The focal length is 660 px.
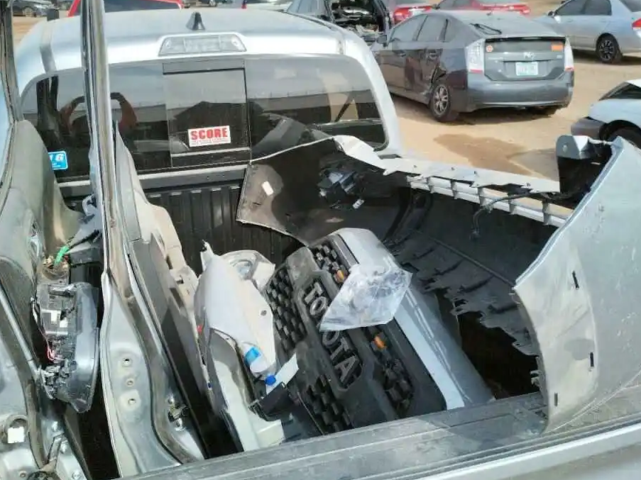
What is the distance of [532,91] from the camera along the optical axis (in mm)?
10112

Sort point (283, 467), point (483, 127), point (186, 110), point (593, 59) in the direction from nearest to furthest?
point (283, 467)
point (186, 110)
point (483, 127)
point (593, 59)

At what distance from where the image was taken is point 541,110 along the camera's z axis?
1104 centimetres

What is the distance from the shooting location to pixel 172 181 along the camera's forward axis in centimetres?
327

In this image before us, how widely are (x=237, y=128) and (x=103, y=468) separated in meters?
1.84

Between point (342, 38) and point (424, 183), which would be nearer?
point (424, 183)

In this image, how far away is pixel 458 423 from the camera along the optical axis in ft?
5.02

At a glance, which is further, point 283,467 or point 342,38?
point 342,38

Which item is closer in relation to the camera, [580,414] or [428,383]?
[580,414]

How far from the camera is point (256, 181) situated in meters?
3.38

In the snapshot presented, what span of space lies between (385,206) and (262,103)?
833 millimetres

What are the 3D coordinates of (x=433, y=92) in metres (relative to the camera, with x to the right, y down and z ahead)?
(1.85, -2.43, 10.80)

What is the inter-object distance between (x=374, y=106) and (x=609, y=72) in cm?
1261

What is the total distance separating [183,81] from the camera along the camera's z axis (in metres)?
3.24

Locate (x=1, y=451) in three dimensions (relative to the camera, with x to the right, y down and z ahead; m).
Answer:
(-0.79, 0.53, 1.63)

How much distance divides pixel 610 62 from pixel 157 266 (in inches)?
615

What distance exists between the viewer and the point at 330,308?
8.21 ft

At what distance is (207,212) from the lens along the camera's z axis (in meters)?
3.39

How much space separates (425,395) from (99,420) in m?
1.05

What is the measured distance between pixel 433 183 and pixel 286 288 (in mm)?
818

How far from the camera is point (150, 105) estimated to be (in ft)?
10.5

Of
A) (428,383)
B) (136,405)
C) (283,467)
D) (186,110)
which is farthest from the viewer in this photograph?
(186,110)

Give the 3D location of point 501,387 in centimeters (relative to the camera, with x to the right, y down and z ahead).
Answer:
(67, 54, 250)
